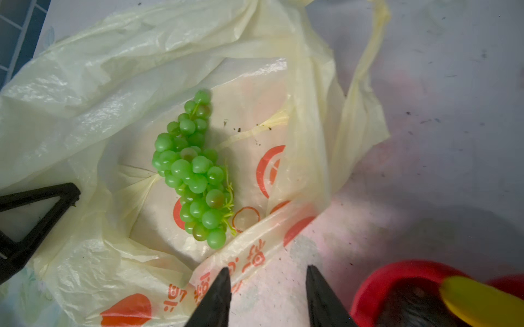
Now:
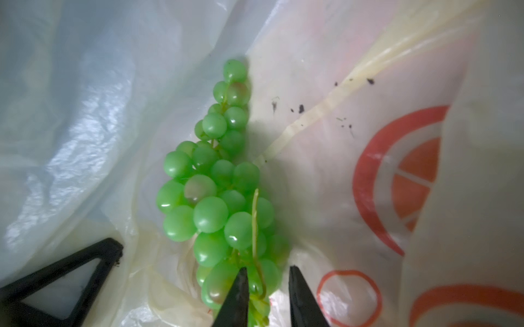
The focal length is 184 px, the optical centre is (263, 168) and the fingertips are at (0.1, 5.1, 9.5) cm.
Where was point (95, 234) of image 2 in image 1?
[59, 178]
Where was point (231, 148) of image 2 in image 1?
[194, 139]
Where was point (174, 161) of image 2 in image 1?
[162, 142]
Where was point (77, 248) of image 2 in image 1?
[43, 185]
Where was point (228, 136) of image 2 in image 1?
[195, 135]
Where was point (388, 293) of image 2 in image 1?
[262, 215]
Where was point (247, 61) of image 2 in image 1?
[210, 94]
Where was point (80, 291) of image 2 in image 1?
[37, 221]
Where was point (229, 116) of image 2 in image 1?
[197, 123]
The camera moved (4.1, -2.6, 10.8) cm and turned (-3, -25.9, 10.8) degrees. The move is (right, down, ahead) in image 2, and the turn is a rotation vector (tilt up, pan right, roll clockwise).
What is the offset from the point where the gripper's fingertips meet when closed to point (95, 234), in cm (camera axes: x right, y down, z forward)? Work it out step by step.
In image 1: (59, 178)
Lens distortion: small
Without the rotation = (59, 178) rotated by (3, 25.9, -10.8) degrees = (191, 188)
Parallax in x = 191 - 95 = 96 px
Pixels from centre = 191 - 263 = -72 px
Depth = (focal length * move right - pixels from centre * move ahead) / parallax = (184 * 4.1 - (-72) * 10.8) / 96 = (754.4 - (-777.6)) / 96 = 1532 / 96 = 16.0 cm
Right of the camera: about -14.7 cm
Down from the camera: about 5.3 cm
Offset = (right, down, depth) - fingertips = (-14.7, 5.3, 16.0) - (0.1, 5.1, 9.5) = (-14.8, 0.2, 6.5) cm
Between the fingers? no
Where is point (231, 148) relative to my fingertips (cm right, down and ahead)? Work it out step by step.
In image 1: (194, 139)
Lens distortion: small
Without the rotation = (194, 139) rotated by (3, 25.9, -10.8) degrees = (275, 136)
Parallax in x = 275 - 231 = 44 px
Pixels from centre = 275 - 263 = 12 px
Depth = (focal length * move right - pixels from centre * move ahead) / parallax = (184 * 4.1 - 12 * 10.8) / 44 = (754.4 - 129.6) / 44 = 624.8 / 44 = 14.2 cm
Right of the camera = (x - centre x) * depth / focal length = (231 - 263) * 14.2 / 184 = -2.5 cm
Down from the camera = (y - centre y) * depth / focal length = (148 - 168) * 14.2 / 184 = -1.5 cm
Offset = (right, down, depth) - fingertips = (-2.5, -1.5, 14.2) - (0.1, 5.1, 9.5) = (-2.6, -6.6, 4.7) cm
Between the fingers? no
